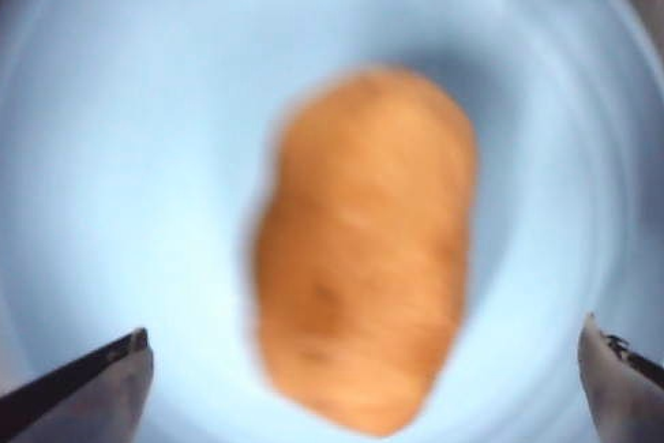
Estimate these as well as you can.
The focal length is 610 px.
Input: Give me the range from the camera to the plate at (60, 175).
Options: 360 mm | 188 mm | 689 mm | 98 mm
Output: 188 mm
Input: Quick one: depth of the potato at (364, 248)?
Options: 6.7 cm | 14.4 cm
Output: 14.4 cm
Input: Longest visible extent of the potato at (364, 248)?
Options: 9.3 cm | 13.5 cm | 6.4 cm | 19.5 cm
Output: 9.3 cm
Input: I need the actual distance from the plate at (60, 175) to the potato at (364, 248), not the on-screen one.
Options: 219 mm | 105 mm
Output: 105 mm
